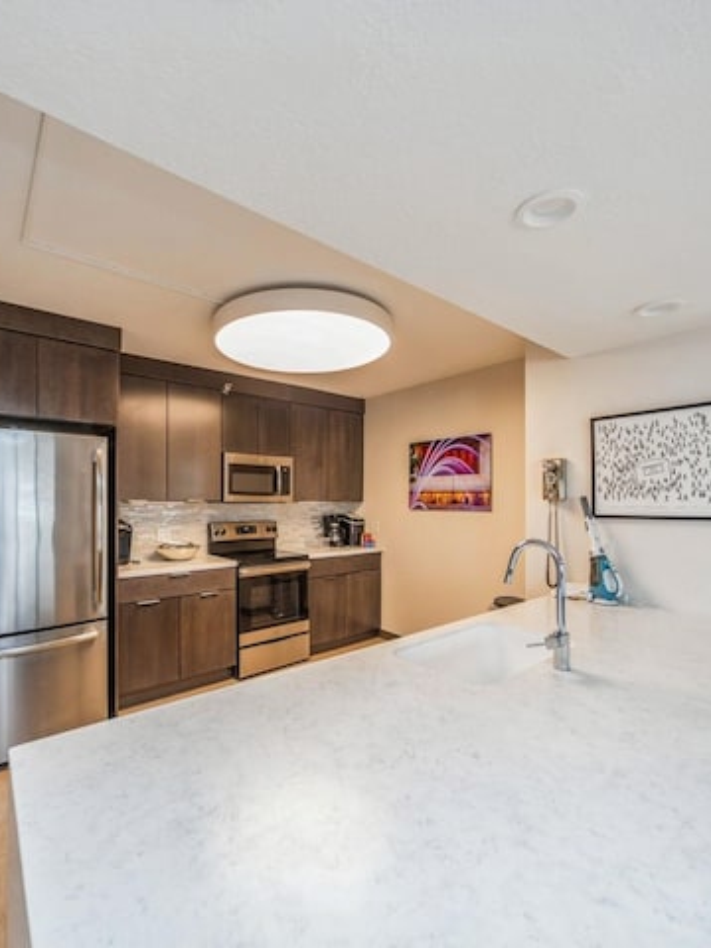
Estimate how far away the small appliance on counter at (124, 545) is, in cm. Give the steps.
Opposite edges: (123, 519), (123, 565)
Actual span ~ 30.9 cm
Span in the image = 565 - 519 = 46 px
Focal length ~ 500 px
Depth = focal length * actual span / span in the image = 500 * 30.9 / 46 = 335.9 cm
